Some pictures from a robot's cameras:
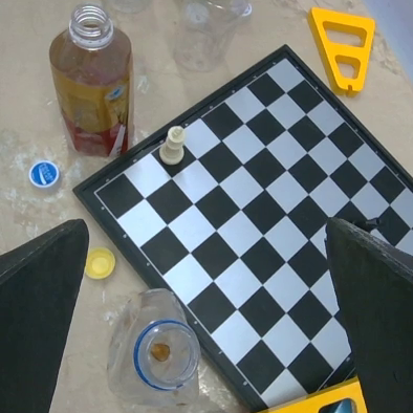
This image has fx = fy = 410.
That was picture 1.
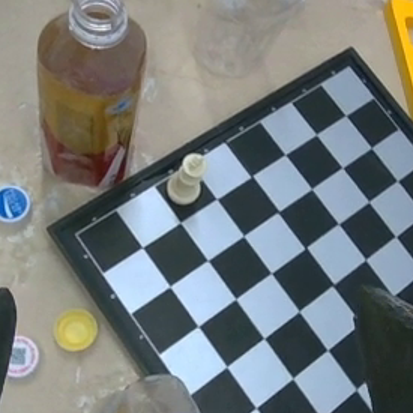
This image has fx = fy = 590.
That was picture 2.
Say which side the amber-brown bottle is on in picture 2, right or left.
left
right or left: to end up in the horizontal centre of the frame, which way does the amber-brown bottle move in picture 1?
right
